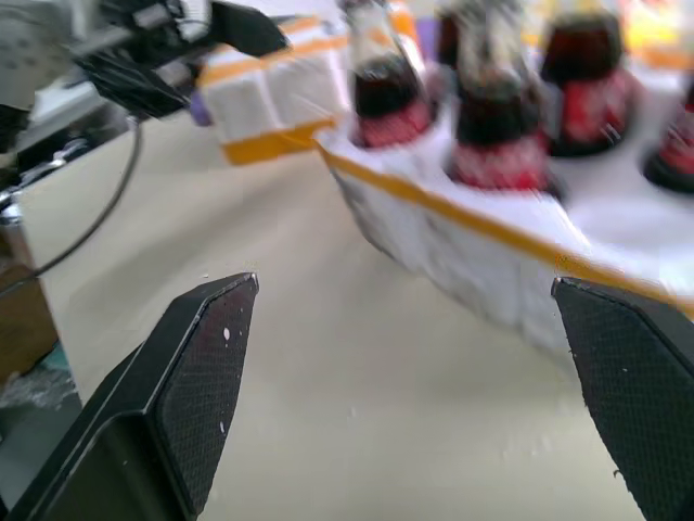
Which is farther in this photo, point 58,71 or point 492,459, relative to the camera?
point 58,71

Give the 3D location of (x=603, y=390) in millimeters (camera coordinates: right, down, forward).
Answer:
(50, 25, 81)

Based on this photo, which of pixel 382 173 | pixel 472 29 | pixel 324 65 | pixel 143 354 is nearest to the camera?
pixel 143 354

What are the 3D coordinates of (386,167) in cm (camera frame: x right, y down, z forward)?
(2.7, -5.5, 26.2)

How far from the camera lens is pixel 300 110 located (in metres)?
0.473

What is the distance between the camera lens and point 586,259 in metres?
0.175

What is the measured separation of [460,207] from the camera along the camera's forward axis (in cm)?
22.0

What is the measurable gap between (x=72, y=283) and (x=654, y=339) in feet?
1.631

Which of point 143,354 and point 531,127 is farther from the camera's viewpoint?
point 531,127

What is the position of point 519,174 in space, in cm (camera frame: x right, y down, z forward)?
(9.5, -4.5, 22.7)

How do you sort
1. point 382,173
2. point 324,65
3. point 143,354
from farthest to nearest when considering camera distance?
point 324,65 → point 382,173 → point 143,354

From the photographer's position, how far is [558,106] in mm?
250

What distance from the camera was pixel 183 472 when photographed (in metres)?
0.061

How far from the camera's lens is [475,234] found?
0.729ft

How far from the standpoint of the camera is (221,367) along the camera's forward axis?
77 millimetres

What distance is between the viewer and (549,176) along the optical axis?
248 mm

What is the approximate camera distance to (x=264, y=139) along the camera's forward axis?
1.628ft

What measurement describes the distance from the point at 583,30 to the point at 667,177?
0.292ft

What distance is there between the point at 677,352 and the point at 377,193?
220 mm

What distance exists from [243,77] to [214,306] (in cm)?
43.6

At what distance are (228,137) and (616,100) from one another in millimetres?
385

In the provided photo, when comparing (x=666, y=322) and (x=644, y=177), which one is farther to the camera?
(x=644, y=177)

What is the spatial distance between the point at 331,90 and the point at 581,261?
0.353m
